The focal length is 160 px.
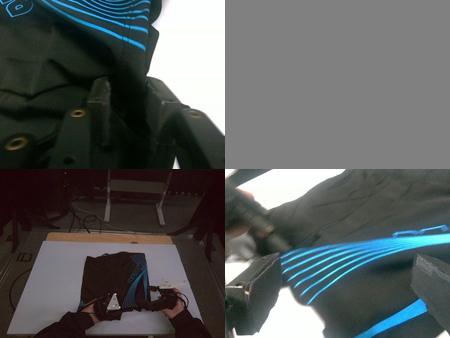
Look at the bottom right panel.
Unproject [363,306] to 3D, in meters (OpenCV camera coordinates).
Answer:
(0.027, 0.055, 0.163)

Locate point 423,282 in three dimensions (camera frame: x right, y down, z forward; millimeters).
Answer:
(45, 15, 83)

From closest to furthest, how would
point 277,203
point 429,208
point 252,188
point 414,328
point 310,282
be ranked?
point 414,328 < point 310,282 < point 429,208 < point 277,203 < point 252,188

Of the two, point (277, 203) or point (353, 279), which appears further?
point (277, 203)

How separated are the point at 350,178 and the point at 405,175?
0.113 meters

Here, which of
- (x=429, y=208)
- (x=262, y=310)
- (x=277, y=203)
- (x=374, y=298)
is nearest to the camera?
(x=262, y=310)

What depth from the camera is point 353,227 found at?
240mm

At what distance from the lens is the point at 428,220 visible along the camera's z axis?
216 millimetres

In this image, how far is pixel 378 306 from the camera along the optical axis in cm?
15.9

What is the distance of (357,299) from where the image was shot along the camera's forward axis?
168mm

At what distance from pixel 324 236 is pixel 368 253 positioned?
76 millimetres

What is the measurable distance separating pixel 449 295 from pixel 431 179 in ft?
0.877

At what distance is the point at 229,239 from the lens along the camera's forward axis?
176 mm

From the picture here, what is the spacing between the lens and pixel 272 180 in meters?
0.443

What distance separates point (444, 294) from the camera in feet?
0.229

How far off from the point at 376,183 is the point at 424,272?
265 mm

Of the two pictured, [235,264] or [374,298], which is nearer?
[374,298]

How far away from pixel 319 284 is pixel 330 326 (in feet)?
0.161

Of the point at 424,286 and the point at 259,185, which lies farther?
the point at 259,185

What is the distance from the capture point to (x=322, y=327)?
0.534ft

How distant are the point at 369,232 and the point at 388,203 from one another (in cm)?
6.9

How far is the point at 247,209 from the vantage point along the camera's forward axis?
0.608 ft

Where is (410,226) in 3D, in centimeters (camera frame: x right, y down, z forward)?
(10.0, -3.7, 21.7)
